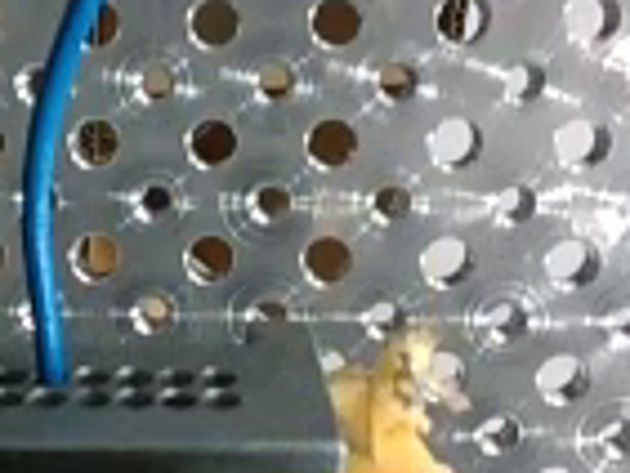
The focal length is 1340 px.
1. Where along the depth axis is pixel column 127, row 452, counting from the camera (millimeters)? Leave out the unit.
109
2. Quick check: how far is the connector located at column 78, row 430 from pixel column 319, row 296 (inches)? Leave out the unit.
5.0
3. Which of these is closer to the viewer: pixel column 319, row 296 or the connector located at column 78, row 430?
connector located at column 78, row 430
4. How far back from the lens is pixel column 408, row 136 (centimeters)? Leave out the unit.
23.3
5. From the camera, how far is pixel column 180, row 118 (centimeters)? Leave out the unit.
23.1
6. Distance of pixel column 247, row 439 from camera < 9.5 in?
yes
